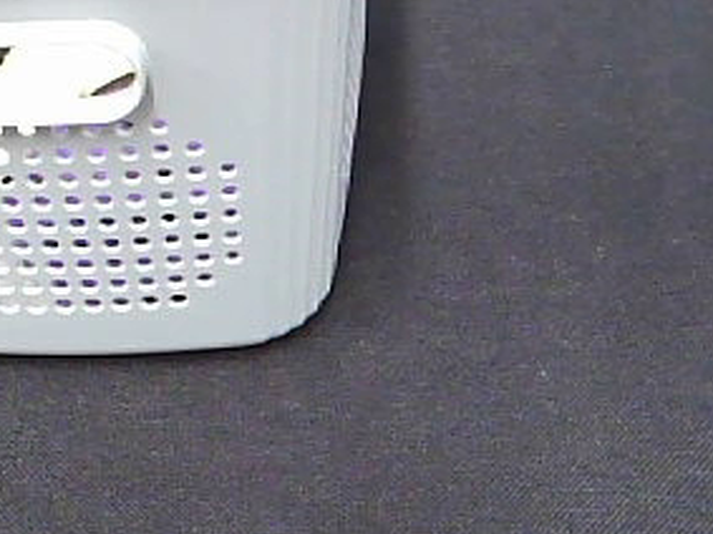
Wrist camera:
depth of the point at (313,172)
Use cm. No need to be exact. 41 cm
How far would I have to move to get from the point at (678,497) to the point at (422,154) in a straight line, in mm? 189 mm
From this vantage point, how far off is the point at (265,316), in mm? 448 mm
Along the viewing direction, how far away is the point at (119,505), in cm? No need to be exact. 41 cm
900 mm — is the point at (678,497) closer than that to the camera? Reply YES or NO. YES
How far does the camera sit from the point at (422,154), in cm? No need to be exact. 54 cm
